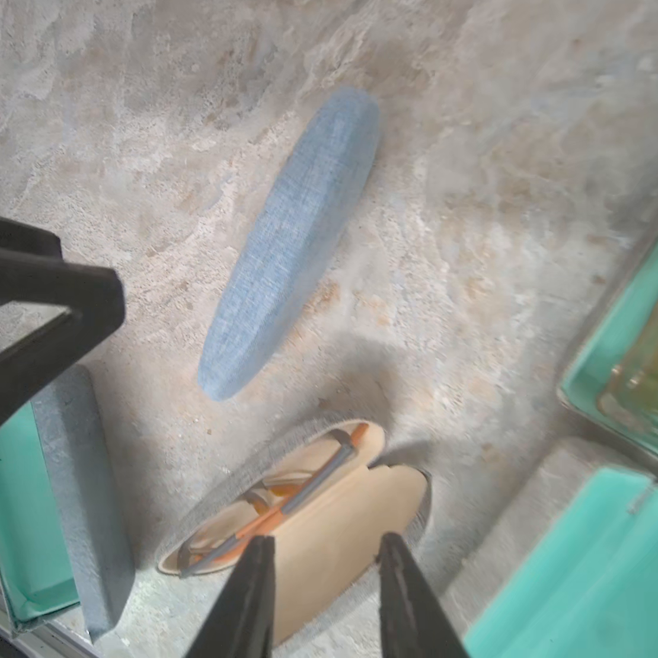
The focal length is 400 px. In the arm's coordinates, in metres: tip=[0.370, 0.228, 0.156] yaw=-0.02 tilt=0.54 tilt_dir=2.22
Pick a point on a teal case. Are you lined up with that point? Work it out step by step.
Teal case: at (638, 582)
Where the gripper would land: (414, 401)
Error right in the picture ≈ 0.105 m
Error up in the picture ≈ -0.067 m
Picture right, in the arm's axes = (cos(yaw), sin(yaw)) = (cos(-0.02), sin(-0.02)) = (1.000, -0.020)
Picture up, in the arm's axes = (-sin(yaw), cos(yaw)) = (0.020, 1.000)
Move = error right · picture right + error up · picture up = 0.105 · (1.000, -0.020) + (-0.067) · (0.020, 1.000) = (0.104, -0.069) m
New position = tip + move = (0.370, 0.228) + (0.104, -0.069) = (0.474, 0.159) m
Length of the move = √(0.104² + (-0.069)²) = 0.125 m
Lined up (within 0.02 m)? 0.125 ≥ 0.02, so no
